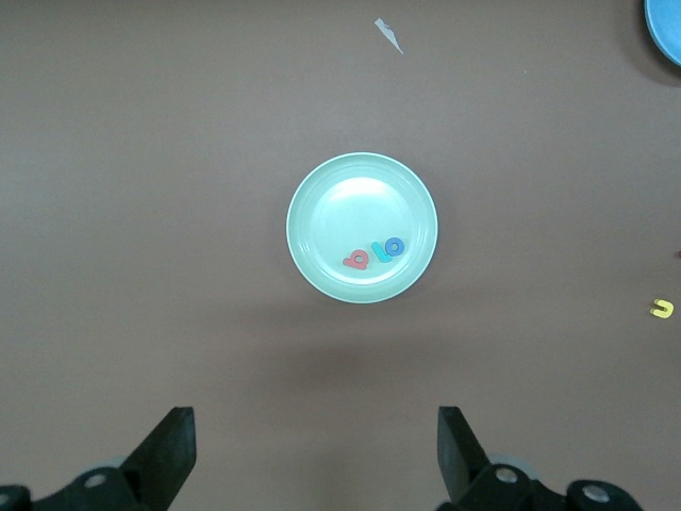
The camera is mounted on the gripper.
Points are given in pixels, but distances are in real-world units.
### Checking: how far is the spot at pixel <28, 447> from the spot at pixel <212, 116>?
My estimate is 56.4 cm.

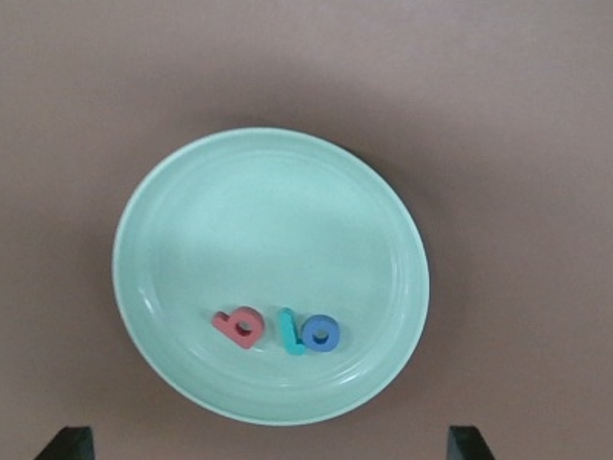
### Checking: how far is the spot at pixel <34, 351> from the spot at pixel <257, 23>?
My estimate is 27.9 cm.

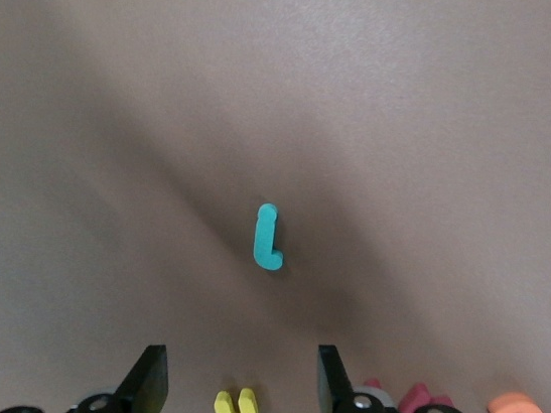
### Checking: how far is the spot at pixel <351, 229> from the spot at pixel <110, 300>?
My estimate is 13.8 cm.

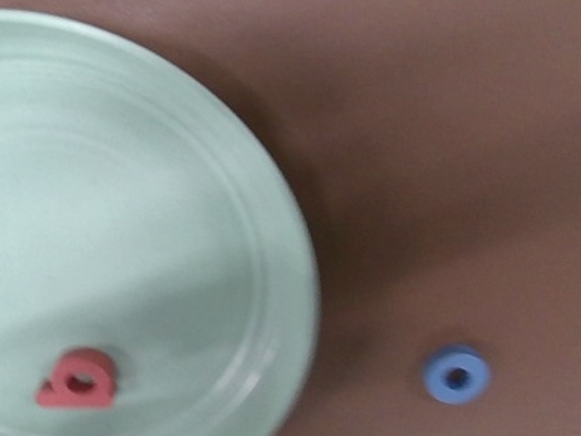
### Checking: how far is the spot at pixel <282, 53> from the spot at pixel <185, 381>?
My estimate is 13.2 cm.

